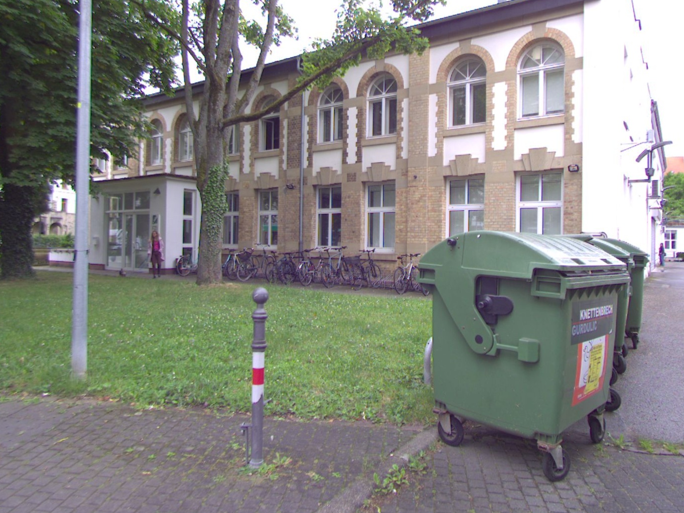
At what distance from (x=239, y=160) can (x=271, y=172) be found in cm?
176

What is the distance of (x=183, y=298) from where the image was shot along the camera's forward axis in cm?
977

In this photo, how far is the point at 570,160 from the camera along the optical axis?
12.7 metres

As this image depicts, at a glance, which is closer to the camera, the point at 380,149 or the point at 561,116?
the point at 561,116

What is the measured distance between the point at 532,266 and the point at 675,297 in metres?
12.5

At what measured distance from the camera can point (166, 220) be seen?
19098 millimetres

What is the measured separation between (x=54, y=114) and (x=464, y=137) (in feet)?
36.5

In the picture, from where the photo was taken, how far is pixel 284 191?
1823 cm

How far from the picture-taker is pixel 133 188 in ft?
66.5

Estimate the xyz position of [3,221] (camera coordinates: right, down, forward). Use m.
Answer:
(-9.85, -0.99, 14.47)

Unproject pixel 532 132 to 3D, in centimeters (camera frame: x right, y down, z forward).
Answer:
(518, -325, 1322)

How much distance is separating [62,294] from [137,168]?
14315 mm

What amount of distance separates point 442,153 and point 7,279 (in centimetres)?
1308

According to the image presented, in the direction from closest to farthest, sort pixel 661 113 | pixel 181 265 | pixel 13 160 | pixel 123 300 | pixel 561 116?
pixel 123 300, pixel 561 116, pixel 13 160, pixel 181 265, pixel 661 113

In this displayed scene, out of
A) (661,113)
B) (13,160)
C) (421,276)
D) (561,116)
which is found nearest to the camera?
(421,276)

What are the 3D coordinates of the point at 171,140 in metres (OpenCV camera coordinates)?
(-7.62, -4.98, 22.00)

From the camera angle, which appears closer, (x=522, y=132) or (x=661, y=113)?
(x=522, y=132)

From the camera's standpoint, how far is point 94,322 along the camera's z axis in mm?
7102

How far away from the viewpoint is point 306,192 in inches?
696

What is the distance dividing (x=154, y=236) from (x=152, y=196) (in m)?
2.38

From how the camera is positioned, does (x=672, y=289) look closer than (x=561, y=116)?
No

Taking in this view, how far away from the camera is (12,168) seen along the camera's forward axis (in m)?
14.6

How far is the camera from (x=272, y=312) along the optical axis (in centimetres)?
785
